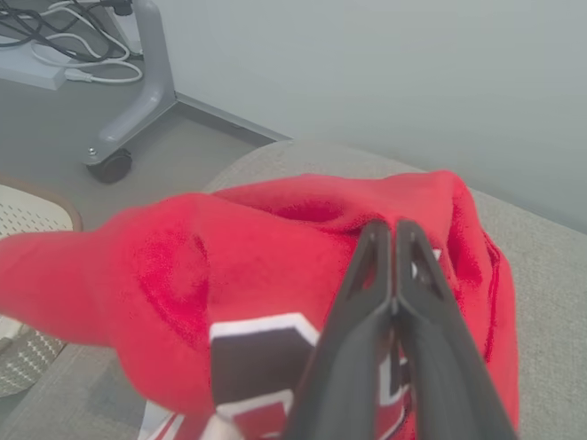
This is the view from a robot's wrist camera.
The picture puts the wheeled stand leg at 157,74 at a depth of 81.6 cm.
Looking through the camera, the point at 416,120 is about 60.9 cm away.
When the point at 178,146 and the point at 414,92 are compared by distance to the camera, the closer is the point at 414,92.
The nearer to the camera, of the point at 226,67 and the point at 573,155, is the point at 573,155.
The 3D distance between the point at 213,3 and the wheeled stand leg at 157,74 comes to 21.3 cm.
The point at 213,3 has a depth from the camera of 64.7 cm.
